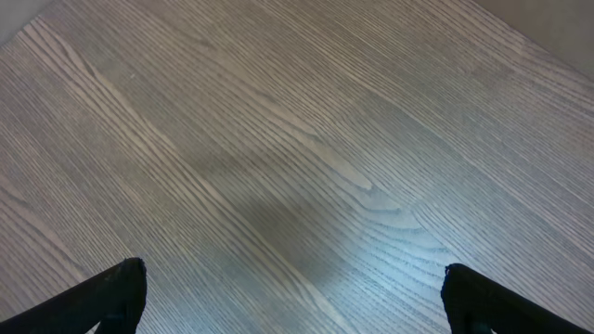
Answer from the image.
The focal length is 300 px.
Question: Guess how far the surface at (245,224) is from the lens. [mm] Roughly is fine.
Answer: 327 millimetres

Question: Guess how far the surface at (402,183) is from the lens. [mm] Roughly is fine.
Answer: 327 millimetres

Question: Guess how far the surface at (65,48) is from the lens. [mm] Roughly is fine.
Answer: 380 millimetres

